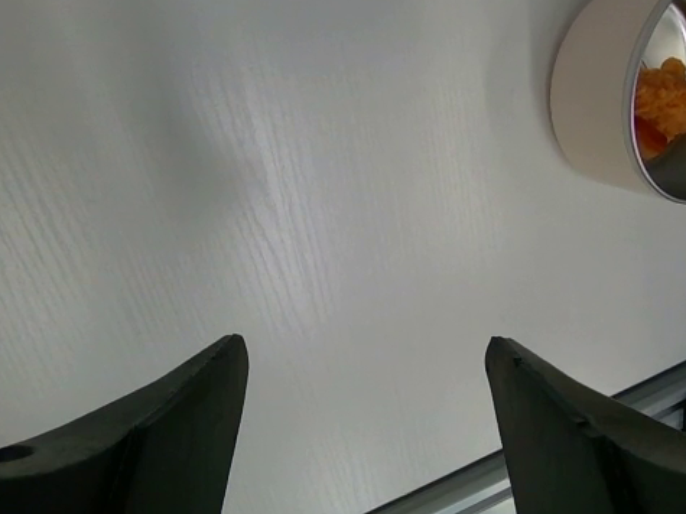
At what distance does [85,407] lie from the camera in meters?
0.271

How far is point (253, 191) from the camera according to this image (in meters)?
0.268

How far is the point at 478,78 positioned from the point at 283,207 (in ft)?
0.398

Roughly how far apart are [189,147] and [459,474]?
26.9cm

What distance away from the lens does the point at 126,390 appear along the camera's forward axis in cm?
27.5

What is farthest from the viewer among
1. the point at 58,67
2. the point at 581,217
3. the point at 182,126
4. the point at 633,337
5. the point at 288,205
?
the point at 633,337

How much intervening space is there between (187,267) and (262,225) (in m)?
0.040

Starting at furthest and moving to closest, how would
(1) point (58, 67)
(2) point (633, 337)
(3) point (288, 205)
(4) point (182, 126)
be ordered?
(2) point (633, 337) > (3) point (288, 205) > (4) point (182, 126) > (1) point (58, 67)

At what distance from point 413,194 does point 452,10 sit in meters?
0.091

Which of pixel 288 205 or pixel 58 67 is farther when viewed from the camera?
pixel 288 205

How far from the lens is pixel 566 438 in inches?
3.52

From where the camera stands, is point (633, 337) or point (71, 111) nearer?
point (71, 111)

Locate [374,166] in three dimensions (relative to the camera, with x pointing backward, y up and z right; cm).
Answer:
(-28.5, 4.5, 1.6)

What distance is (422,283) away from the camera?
31.4 cm

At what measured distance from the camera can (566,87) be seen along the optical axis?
29.1 cm

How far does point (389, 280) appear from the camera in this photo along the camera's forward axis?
30.7 centimetres

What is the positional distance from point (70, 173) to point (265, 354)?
0.406 ft

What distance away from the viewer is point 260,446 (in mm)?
308

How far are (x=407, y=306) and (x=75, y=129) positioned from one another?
0.184 m

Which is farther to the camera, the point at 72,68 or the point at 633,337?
the point at 633,337

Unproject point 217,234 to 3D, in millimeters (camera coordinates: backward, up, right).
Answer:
(-269, 10, -58)

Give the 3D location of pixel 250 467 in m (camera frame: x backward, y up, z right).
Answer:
(-0.310, -0.116, -0.051)

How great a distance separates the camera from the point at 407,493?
0.357 m
